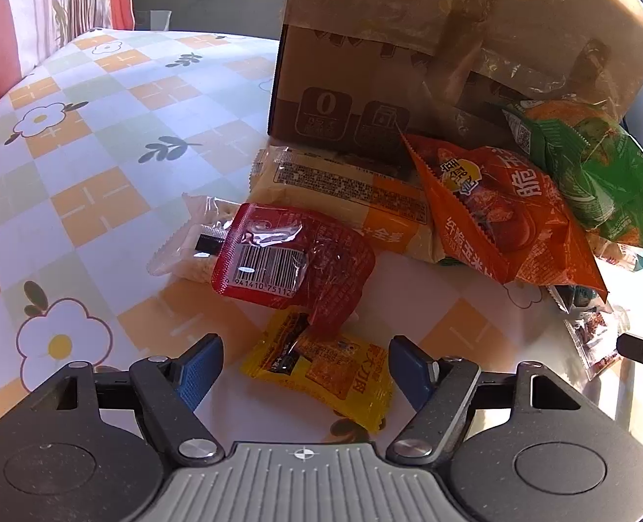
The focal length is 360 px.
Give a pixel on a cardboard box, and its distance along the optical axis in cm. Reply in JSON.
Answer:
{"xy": [410, 47], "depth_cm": 20.3}

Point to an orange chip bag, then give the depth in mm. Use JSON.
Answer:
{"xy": [502, 217], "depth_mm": 171}

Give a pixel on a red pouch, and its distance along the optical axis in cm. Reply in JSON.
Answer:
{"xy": [292, 261], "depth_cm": 17.2}

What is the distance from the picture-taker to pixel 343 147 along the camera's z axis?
0.27 metres

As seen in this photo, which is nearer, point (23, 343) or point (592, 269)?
point (23, 343)

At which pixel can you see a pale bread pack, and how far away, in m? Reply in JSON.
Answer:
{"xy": [347, 193], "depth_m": 0.211}

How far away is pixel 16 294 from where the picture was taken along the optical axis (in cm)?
15.2

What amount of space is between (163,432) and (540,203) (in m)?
0.19

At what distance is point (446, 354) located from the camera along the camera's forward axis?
193 millimetres

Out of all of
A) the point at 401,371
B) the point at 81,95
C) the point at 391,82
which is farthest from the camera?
the point at 81,95

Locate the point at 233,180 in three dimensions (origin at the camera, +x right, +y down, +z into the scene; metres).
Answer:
(-0.059, -0.054, 0.237)

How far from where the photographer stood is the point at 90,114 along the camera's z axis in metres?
0.25

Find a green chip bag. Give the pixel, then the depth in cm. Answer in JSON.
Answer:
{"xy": [600, 179], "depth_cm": 15.8}

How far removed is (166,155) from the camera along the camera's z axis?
0.24 metres

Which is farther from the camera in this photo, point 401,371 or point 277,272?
point 277,272

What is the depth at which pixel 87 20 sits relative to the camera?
424 millimetres

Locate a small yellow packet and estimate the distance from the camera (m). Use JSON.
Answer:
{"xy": [327, 373], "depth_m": 0.163}

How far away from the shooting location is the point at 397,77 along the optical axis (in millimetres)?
222

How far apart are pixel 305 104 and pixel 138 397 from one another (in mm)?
222

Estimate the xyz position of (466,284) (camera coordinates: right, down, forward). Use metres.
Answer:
(0.095, 0.015, 0.228)

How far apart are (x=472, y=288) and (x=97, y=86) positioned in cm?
37.7

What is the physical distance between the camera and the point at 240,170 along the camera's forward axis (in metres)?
0.24

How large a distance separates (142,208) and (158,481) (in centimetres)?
19.2
